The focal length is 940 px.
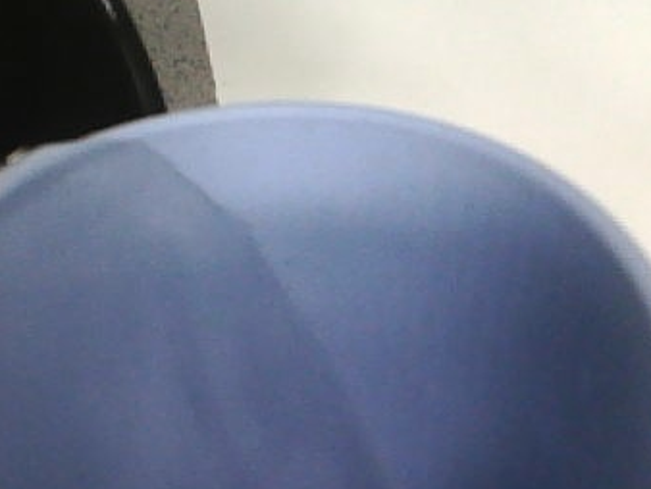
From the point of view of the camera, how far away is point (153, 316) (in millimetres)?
130

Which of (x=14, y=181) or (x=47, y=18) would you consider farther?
(x=47, y=18)

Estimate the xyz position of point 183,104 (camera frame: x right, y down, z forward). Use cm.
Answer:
(-6.1, -6.0, 40.9)

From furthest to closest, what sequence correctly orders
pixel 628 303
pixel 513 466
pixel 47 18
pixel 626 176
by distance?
pixel 626 176 → pixel 47 18 → pixel 513 466 → pixel 628 303

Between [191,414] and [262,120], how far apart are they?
4.3 centimetres

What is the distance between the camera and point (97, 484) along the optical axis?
12.5 centimetres

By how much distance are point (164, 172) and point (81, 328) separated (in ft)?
0.08

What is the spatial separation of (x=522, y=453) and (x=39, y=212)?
2.71 inches

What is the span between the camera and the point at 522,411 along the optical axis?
123 mm

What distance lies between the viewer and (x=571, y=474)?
0.11 m

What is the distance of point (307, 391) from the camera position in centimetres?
14.2

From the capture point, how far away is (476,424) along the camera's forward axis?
13.2 centimetres

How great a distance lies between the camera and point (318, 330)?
0.463 ft

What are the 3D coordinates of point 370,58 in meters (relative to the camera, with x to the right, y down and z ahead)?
(0.018, -0.073, 0.375)

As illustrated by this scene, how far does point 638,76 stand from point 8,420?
0.846 ft

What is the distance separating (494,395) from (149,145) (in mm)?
57

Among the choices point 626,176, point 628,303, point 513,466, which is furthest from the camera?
point 626,176

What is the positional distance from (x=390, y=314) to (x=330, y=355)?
12 millimetres

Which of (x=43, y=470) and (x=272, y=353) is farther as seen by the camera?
(x=272, y=353)

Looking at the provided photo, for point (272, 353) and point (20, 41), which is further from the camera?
point (20, 41)

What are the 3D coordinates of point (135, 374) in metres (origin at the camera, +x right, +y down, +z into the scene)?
(-0.026, 0.018, 0.130)

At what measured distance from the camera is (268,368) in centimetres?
14.0

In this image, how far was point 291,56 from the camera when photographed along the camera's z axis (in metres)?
0.40
